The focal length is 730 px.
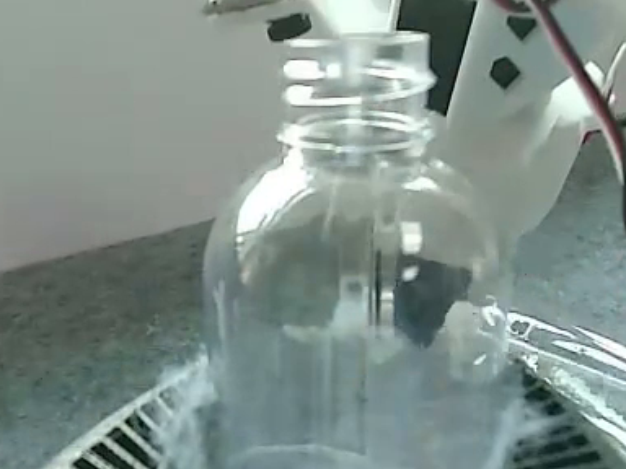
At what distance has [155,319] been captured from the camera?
1.266 feet

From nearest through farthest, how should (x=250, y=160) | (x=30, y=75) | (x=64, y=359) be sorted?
(x=64, y=359) → (x=30, y=75) → (x=250, y=160)

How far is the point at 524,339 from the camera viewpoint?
13.93 inches

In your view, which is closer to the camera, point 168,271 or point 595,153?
point 168,271

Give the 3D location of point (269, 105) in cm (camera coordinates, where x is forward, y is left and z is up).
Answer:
(47.6, 2.8, 8.3)

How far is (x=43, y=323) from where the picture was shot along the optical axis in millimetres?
390

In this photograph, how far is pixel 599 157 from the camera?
527 millimetres

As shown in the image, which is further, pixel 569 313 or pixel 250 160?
pixel 250 160

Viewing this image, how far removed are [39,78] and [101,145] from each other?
2.08 inches

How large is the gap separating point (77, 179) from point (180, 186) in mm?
66

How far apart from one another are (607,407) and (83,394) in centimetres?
22.7

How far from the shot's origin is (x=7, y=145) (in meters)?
0.418

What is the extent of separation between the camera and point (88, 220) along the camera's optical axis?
0.455m

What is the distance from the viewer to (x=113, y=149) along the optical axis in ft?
1.457

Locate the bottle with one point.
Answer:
[352, 373]

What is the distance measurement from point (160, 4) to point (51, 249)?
164mm

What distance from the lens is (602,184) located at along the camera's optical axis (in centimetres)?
49.2

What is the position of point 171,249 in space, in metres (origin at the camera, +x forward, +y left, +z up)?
(0.453, 0.088, -0.009)
